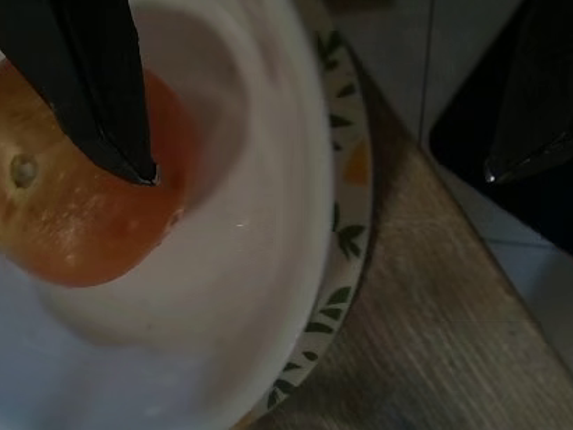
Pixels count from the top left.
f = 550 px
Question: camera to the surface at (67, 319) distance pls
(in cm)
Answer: 19.1

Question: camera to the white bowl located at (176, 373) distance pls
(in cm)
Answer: 17.0

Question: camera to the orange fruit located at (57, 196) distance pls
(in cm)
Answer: 14.4

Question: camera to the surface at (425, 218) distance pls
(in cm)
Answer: 16.4

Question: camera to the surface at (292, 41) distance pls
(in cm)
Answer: 13.2

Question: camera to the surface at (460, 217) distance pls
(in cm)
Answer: 16.3

